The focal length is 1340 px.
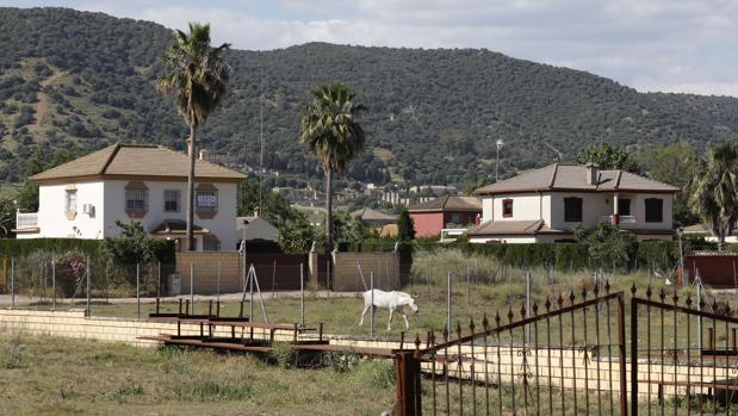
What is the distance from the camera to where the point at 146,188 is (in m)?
67.3

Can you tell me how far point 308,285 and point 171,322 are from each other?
86.9 ft

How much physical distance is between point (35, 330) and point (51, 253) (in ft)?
69.7

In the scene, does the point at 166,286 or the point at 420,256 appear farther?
the point at 420,256

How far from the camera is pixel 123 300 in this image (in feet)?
158

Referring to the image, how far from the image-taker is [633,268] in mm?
65750

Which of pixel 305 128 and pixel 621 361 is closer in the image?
pixel 621 361

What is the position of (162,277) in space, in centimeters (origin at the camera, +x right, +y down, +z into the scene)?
(-811, 272, 5259)

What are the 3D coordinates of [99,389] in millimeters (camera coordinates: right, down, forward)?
(-4516, 3037, 22406)

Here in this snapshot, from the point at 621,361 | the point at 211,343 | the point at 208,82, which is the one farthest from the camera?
the point at 208,82

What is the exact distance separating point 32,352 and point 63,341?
3346 millimetres

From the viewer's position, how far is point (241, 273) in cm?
5881

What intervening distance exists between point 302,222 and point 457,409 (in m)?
53.2

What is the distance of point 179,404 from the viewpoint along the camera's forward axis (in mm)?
20781

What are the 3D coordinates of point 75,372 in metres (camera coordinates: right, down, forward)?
(-5.49, 3.08, 25.05)

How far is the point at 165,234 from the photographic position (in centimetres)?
6675

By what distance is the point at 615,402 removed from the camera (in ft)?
68.5

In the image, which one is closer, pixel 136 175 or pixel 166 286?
pixel 166 286

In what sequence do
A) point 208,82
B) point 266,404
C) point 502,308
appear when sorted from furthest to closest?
point 208,82 > point 502,308 > point 266,404

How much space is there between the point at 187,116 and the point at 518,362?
1668 inches

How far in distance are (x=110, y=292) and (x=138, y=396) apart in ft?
96.0

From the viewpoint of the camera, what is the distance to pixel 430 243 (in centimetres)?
7562

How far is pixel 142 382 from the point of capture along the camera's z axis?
76.7 feet
